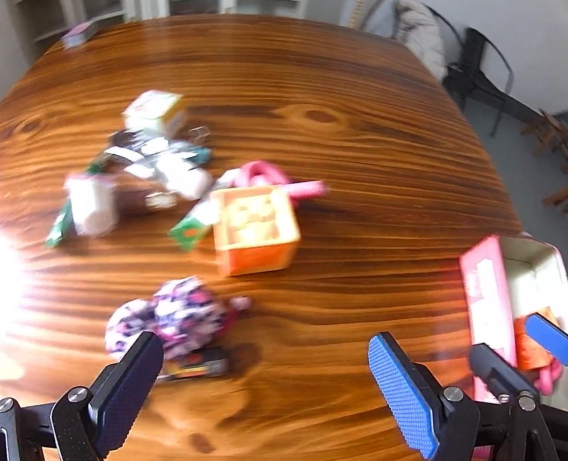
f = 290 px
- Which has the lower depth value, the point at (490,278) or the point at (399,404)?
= point at (399,404)
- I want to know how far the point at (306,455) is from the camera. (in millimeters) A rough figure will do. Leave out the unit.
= 178
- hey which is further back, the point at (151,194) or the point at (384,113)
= point at (384,113)
